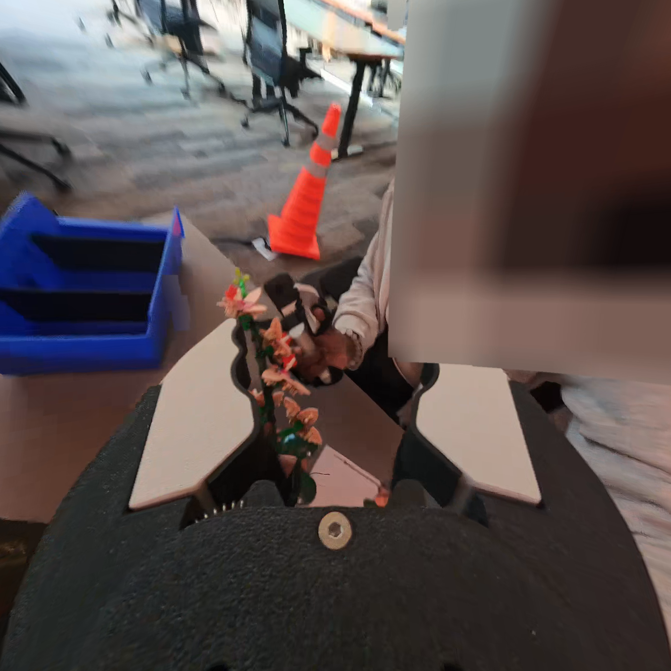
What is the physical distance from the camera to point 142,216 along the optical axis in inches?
62.70

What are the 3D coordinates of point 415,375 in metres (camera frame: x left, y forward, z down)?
(-0.154, 0.547, 0.078)

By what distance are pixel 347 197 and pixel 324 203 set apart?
0.752 ft

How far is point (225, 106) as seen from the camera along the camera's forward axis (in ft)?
8.65

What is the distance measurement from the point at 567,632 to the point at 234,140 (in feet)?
9.62

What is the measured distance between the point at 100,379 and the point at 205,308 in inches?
7.41

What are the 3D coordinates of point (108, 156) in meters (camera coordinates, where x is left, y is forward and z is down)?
(1.474, 1.827, -1.160)

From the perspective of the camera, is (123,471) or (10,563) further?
(10,563)

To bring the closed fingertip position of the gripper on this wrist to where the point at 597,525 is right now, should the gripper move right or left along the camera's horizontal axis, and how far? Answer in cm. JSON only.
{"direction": "right", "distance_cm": 5.0}

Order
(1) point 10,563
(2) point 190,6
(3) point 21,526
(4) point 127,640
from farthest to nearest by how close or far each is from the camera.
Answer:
(2) point 190,6
(3) point 21,526
(1) point 10,563
(4) point 127,640

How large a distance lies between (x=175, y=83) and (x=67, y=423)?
3590mm

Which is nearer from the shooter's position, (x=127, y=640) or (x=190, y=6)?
(x=127, y=640)

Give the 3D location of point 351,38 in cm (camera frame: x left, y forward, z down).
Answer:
(-11.3, 204.8, -215.7)

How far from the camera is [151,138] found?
6.755ft

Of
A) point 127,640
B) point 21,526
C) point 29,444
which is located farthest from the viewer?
point 29,444

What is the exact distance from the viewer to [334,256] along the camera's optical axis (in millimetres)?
1737

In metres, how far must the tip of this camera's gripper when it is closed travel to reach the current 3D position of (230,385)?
0.07

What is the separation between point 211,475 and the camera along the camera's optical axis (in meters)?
0.06

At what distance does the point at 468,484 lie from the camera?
6.0cm

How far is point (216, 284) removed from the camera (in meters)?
0.56

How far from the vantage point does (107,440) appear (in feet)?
1.21

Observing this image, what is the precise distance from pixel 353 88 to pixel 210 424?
287.4cm

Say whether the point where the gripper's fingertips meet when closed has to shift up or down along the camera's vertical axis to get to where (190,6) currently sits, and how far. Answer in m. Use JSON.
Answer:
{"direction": "up", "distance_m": 2.729}

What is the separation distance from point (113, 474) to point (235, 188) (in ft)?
7.37

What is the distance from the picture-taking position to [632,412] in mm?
254

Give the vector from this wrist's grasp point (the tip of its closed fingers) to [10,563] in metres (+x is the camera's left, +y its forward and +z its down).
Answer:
(0.226, 0.052, 0.168)

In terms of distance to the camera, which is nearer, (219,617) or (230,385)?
(219,617)
